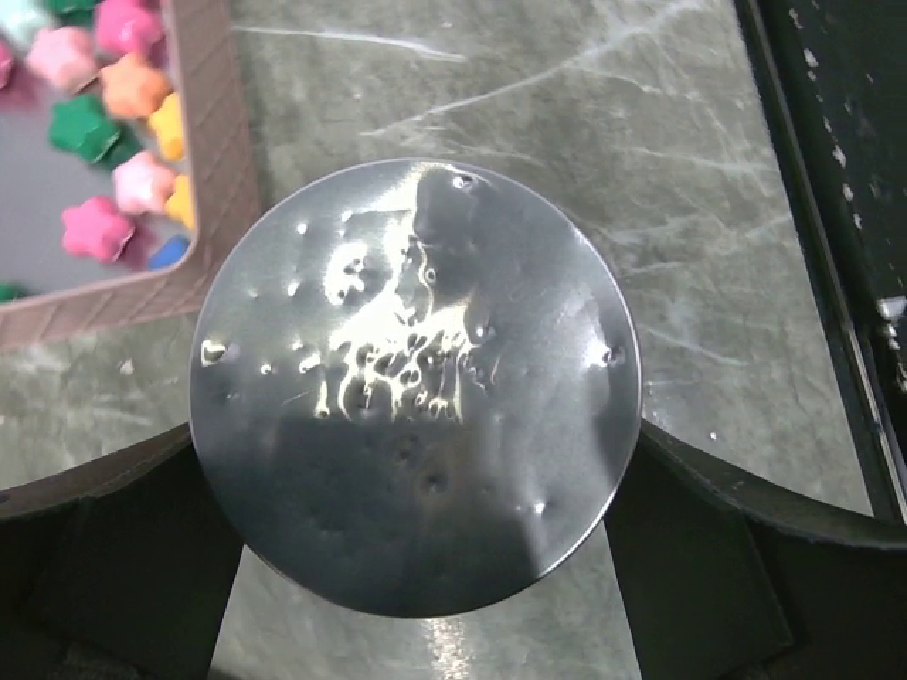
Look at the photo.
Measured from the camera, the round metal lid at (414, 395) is 95 mm away.
